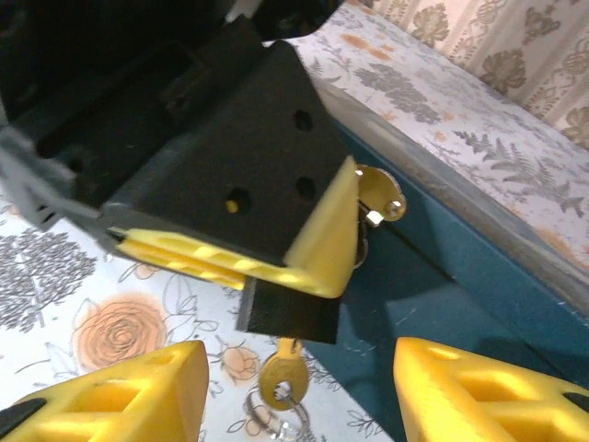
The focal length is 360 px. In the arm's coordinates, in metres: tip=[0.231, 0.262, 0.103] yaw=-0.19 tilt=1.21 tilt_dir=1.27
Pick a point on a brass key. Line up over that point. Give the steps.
Brass key: pixel (279, 376)
Spot straight below the gripper: (285, 380)
Offset right in the image ≈ -0.002 m
Offset up in the image ≈ 0.002 m
Image right, in the arm's axes = (cos(yaw), sin(yaw)) = (cos(-0.19), sin(-0.19)) = (0.982, -0.189)
Image up, in the arm's axes = (-sin(yaw), cos(yaw)) = (0.189, 0.982)
Move = offset right · image right + offset up · image up = -0.002 · (0.982, -0.189) + 0.002 · (0.189, 0.982) = (-0.002, 0.002) m
Target = tip + move = (0.231, 0.262) + (-0.002, 0.002) = (0.229, 0.264) m
Distance to move = √((-0.002)² + 0.002²) = 0.003 m
Lined up to begin with (within 0.02 m)? 0.003 < 0.02, so yes
